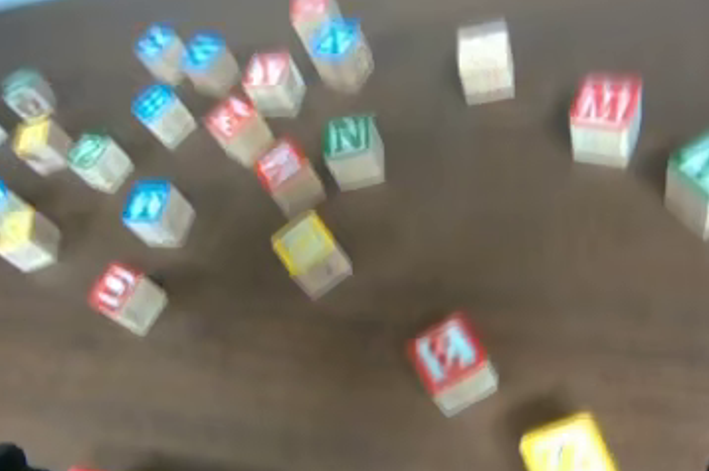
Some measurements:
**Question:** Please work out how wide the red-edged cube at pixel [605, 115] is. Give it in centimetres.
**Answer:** around 3.6 centimetres

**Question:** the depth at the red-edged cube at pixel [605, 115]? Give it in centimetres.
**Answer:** around 34.2 centimetres

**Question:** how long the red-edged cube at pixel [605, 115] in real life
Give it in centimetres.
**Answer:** around 5.0 centimetres

